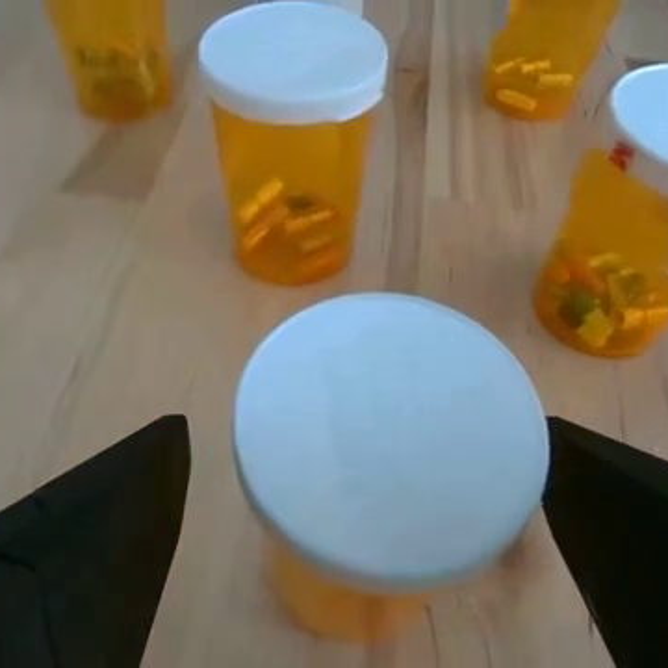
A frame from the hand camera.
[INFO] claw tip to the white-capped pill bottle distance: 2.8 cm
